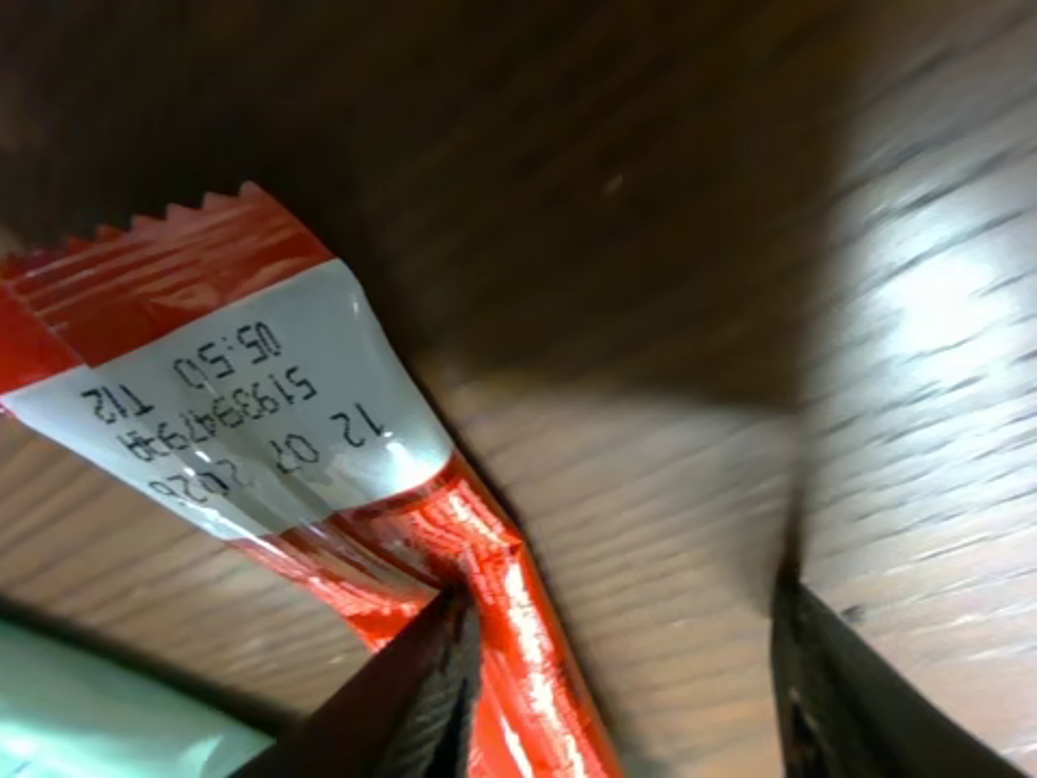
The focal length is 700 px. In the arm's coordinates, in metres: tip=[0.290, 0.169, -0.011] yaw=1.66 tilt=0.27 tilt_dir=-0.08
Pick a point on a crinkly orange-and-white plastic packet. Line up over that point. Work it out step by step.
Crinkly orange-and-white plastic packet: pixel (173, 342)
Going straight down, the gripper lands at: (617, 601)
Error right in the picture: about -0.041 m
Error up in the picture: about 0.050 m
Picture right, in the arm's axes = (cos(yaw), sin(yaw)) = (cos(1.66), sin(1.66)) = (-0.089, 0.996)
Picture up, in the arm's axes = (-sin(yaw), cos(yaw)) = (-0.996, -0.089)
Move = error right * picture right + error up * picture up = -0.041 * (-0.089, 0.996) + 0.050 * (-0.996, -0.089) = (-0.046, -0.045) m
New position = tip + move = (0.290, 0.169) + (-0.046, -0.045) = (0.244, 0.124) m
Length of the move = sqrt((-0.046)^2 + (-0.045)^2) = 0.064 m
Lined up before the move (within 0.02 m)? 0.064 >= 0.02, so no
